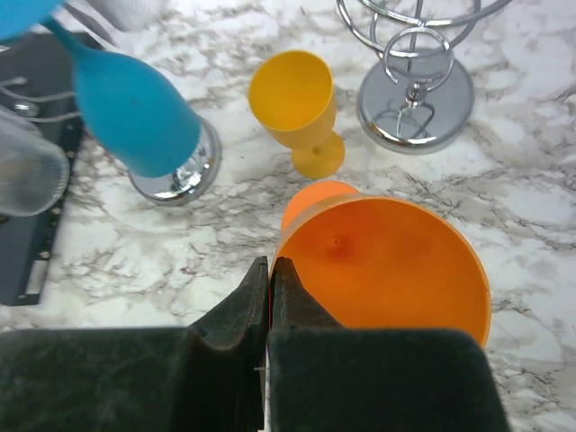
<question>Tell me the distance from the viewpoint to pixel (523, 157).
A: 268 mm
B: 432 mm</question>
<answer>B: 432 mm</answer>
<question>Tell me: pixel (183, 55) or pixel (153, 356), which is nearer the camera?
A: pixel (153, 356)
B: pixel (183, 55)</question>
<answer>A: pixel (153, 356)</answer>
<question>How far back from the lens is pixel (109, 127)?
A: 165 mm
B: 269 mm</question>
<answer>B: 269 mm</answer>
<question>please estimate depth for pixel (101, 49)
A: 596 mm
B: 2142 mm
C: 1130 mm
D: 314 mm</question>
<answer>A: 596 mm</answer>
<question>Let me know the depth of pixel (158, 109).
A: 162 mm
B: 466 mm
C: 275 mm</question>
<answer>C: 275 mm</answer>
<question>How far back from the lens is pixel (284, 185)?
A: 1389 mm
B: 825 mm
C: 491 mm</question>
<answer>C: 491 mm</answer>
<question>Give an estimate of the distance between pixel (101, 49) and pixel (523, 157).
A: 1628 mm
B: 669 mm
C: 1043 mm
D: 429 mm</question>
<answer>B: 669 mm</answer>
